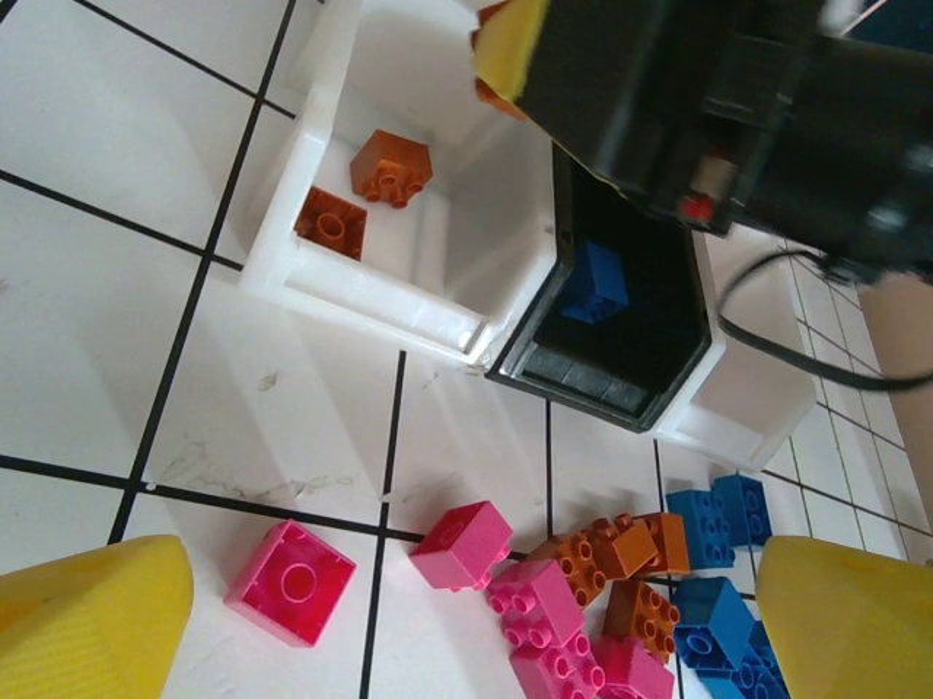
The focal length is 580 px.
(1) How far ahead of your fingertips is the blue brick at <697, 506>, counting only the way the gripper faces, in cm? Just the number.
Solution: 21.4
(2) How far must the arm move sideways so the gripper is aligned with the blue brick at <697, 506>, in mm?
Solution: 145 right
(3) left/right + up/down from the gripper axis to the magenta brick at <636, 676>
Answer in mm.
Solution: 78 right, then 180 down
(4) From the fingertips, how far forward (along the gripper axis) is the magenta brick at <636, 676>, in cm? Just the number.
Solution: 10.2
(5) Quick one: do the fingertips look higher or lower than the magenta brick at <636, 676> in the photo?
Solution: higher
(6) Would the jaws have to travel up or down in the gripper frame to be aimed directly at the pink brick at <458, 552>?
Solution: down
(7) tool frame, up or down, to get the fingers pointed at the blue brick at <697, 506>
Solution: down
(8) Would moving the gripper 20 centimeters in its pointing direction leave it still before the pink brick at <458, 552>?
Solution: no
